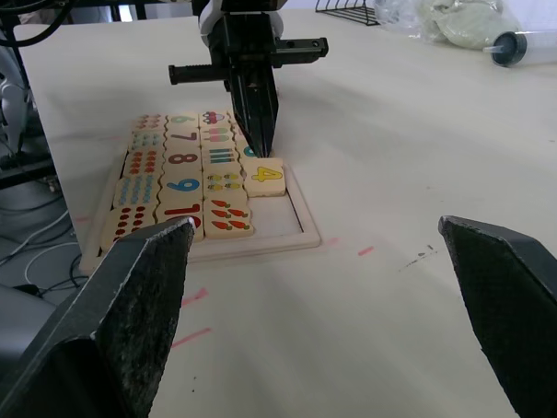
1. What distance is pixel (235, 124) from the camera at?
13.2 inches
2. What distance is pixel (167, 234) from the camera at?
3.4 inches
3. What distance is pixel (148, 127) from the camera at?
13.0 inches
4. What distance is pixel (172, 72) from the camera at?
11.6 inches
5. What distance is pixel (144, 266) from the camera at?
2.8 inches
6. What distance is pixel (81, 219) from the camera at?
8.8 inches
